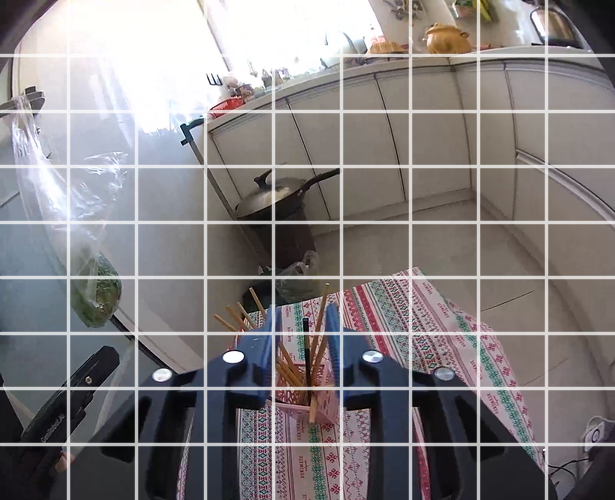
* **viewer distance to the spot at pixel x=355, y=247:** 1.125 meters
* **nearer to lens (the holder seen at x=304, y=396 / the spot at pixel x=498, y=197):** the holder seen at x=304, y=396
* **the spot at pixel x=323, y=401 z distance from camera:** 0.280 meters
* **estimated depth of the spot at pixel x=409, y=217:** 1.163 meters
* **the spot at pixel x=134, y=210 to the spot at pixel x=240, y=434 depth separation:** 0.197 meters
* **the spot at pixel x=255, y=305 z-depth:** 0.975 meters
